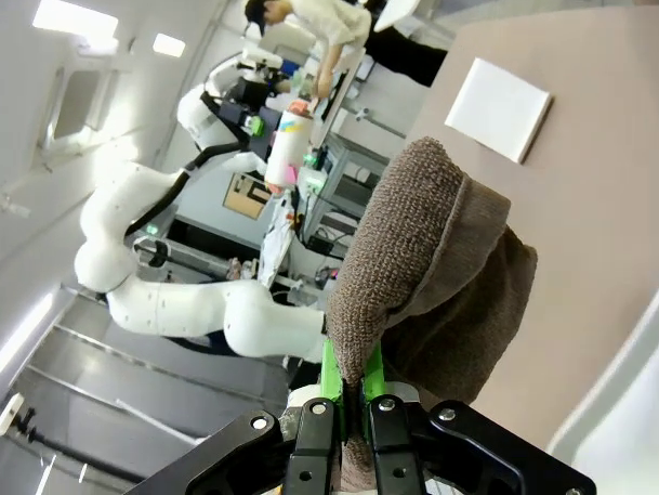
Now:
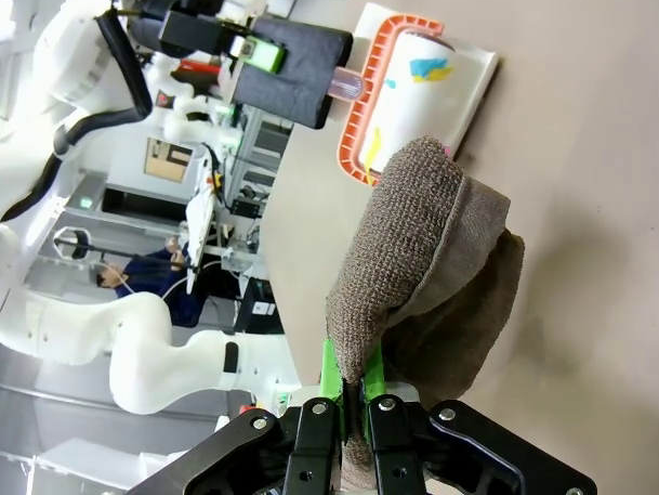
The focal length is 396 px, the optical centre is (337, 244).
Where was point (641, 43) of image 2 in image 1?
[626, 81]
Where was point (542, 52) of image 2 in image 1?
[576, 92]
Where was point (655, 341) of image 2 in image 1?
[635, 218]
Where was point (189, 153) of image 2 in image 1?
[270, 193]
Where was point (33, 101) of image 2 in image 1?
[121, 120]
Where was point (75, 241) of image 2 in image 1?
[154, 250]
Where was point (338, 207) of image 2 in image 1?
hidden
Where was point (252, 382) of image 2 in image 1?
hidden
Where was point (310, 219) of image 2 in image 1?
hidden
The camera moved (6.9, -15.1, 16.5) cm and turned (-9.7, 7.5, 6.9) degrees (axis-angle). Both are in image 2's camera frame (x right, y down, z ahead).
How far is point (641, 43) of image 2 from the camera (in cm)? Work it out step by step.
In image 1: (626, 81)
Lens distortion: too large to triangulate
Depth by eye ≈ 16.3 cm
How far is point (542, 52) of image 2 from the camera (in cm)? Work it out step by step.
In image 1: (576, 92)
Lens distortion: too large to triangulate
Depth by eye ≈ 23.6 cm
